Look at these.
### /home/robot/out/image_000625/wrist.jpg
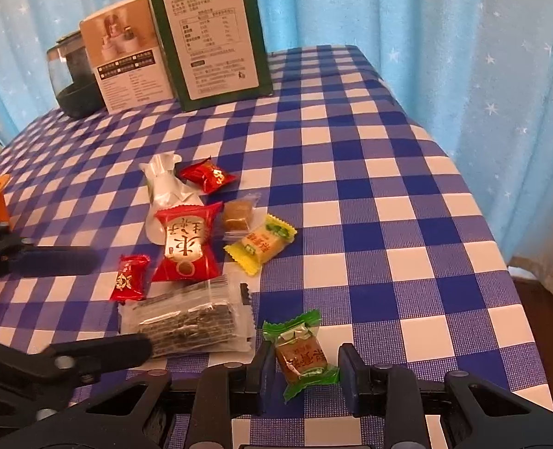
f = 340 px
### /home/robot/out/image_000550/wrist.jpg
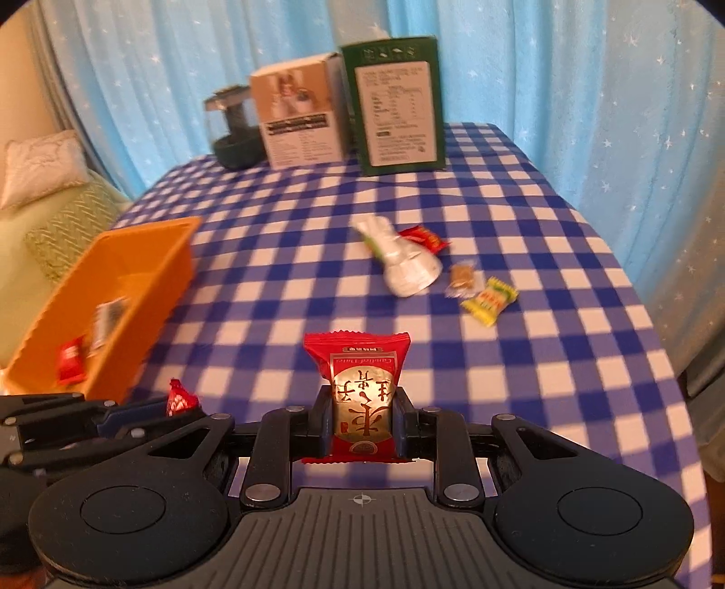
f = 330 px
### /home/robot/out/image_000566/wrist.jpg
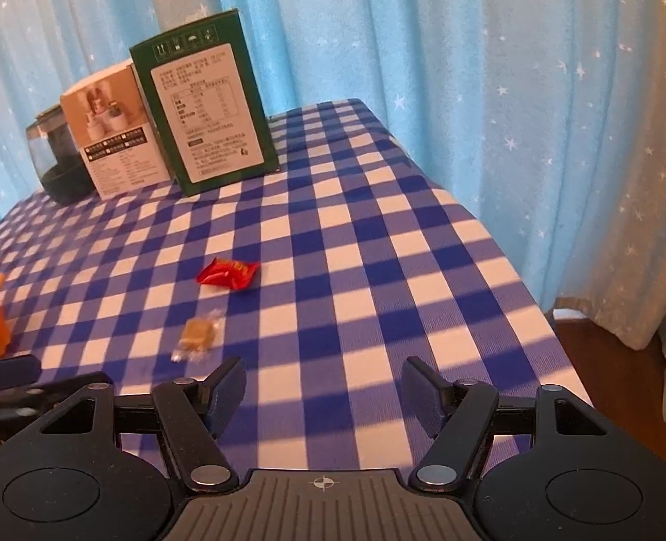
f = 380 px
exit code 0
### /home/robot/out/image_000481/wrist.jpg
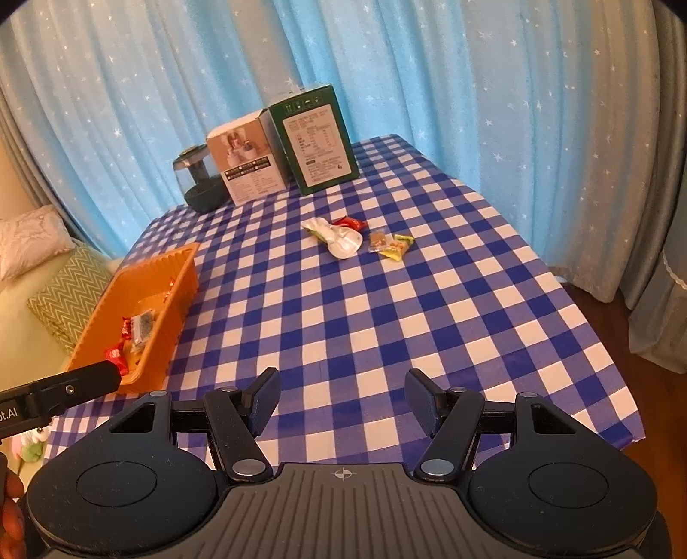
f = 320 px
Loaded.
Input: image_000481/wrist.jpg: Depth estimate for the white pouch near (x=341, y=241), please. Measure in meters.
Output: 0.445 metres
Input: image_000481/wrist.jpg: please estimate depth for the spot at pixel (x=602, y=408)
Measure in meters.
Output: 0.200 metres
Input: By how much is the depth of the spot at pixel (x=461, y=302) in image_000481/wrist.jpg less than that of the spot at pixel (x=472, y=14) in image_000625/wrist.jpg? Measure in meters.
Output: 0.159 metres
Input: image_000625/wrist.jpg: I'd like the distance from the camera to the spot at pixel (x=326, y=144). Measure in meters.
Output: 0.323 metres
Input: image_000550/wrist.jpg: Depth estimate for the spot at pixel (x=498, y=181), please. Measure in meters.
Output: 0.414 metres
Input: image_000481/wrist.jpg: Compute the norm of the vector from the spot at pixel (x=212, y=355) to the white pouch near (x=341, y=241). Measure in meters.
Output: 0.234 metres
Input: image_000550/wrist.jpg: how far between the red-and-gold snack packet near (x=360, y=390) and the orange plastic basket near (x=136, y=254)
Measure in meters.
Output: 0.413 metres
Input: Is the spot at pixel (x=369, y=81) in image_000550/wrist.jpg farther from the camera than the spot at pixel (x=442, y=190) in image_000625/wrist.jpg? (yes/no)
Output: Yes
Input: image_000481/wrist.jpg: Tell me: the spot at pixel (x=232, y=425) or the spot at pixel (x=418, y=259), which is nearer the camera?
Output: The spot at pixel (x=232, y=425)
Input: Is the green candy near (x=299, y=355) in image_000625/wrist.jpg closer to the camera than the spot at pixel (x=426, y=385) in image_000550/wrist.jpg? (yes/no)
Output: Yes
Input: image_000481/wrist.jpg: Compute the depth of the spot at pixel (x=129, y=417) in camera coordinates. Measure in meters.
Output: 0.065 metres
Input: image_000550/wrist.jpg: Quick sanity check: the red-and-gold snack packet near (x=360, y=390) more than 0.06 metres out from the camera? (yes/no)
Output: Yes
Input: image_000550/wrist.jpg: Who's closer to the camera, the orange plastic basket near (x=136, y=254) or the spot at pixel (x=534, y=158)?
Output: The orange plastic basket near (x=136, y=254)
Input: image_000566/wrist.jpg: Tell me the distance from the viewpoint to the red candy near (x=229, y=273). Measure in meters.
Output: 0.304 metres
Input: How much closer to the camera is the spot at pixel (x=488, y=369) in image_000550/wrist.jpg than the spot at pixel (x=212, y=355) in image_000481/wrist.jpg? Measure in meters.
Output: 0.144 metres
